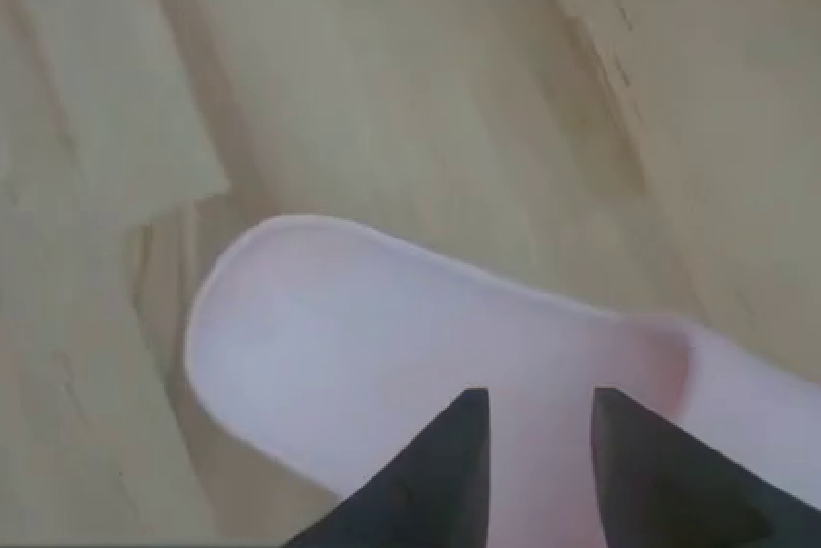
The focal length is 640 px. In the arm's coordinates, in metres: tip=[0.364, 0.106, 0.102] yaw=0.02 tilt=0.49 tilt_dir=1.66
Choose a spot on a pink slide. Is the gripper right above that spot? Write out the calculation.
Pink slide: pixel (453, 367)
Where the gripper would land: (532, 397)
Error right in the image ≈ -0.027 m
Error up in the image ≈ 0.010 m
Image right, in the arm's axes = (cos(yaw), sin(yaw)) = (cos(0.02), sin(0.02)) = (1.000, 0.020)
Image up, in the arm's axes = (-sin(yaw), cos(yaw)) = (-0.020, 1.000)
Move = error right · image right + error up · image up = -0.027 · (1.000, 0.020) + 0.010 · (-0.020, 1.000) = (-0.027, 0.009) m
New position = tip + move = (0.364, 0.106) + (-0.027, 0.009) = (0.337, 0.115) m
Length of the move = √((-0.027)² + 0.009²) = 0.028 m
Lined up (within 0.02 m)? 0.028 ≥ 0.02, so no
